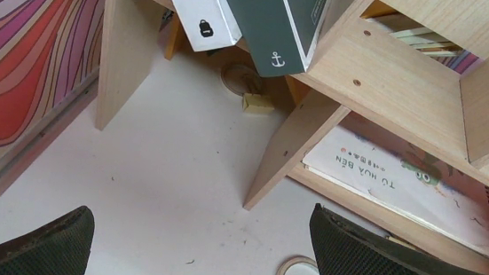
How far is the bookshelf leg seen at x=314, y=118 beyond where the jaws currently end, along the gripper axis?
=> 214 millimetres
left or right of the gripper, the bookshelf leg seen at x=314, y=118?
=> right
